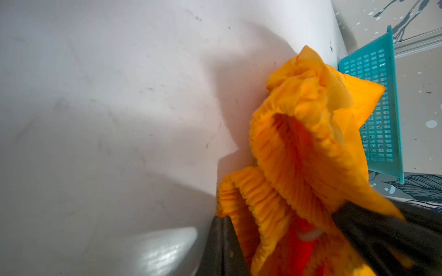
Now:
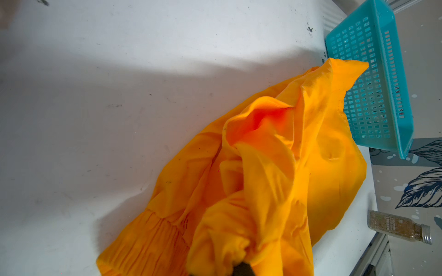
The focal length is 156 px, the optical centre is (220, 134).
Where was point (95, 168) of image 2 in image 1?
[159, 89]
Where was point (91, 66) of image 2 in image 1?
out of view
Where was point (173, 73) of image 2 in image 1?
[250, 18]
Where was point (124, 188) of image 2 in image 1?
[188, 137]
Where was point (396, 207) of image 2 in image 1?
hidden
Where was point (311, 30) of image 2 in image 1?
[331, 49]
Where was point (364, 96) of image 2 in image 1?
[371, 120]
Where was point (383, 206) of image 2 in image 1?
hidden
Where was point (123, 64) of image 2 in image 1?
out of view
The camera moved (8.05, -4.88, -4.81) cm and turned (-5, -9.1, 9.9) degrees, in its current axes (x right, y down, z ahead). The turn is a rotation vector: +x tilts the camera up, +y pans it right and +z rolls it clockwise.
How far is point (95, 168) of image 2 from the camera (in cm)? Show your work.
Match in image 1: (159, 89)
Lens distortion: small
Without the rotation = (159, 89) rotated by (5, 9.1, -9.9) degrees = (177, 86)
Parallax in x = 177 - 95 = 82 px
Pixels from centre = 177 - 220 = -43 px
Depth = (focal length * move right - pixels from centre * move ahead) / parallax = (156 * 8.05 - (-43) * (-4.81)) / 82 = (1255.8 - 206.83) / 82 = 1048.97 / 82 = 12.8 cm
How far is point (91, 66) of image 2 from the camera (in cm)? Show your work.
Match in image 1: out of view, so can't triangulate
Estimated depth ~ 13.1 cm
